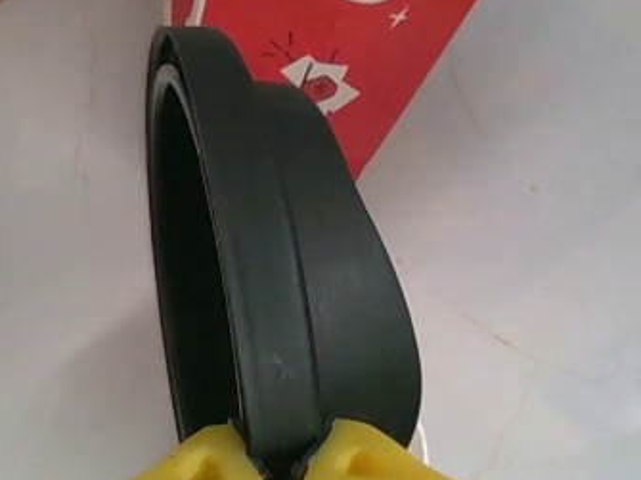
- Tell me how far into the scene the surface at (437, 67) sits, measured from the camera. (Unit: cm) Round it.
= 54
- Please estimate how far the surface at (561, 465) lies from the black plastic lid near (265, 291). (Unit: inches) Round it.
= 15
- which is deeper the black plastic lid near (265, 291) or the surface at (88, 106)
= surface at (88, 106)
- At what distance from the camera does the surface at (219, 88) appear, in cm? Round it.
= 10
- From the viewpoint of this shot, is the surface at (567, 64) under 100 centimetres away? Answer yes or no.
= yes
